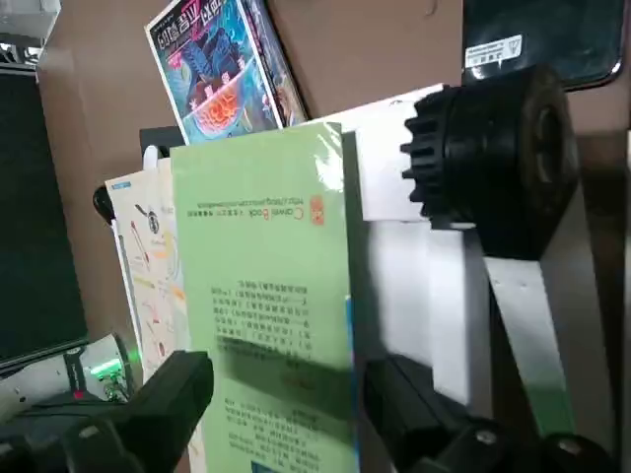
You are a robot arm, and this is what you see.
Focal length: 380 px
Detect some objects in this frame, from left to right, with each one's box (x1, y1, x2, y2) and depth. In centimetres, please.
colorful magazine: [146, 0, 282, 144]; 40.9 cm
green book: [172, 123, 359, 473]; 15.3 cm
black smartphone: [462, 0, 628, 90]; 17.5 cm

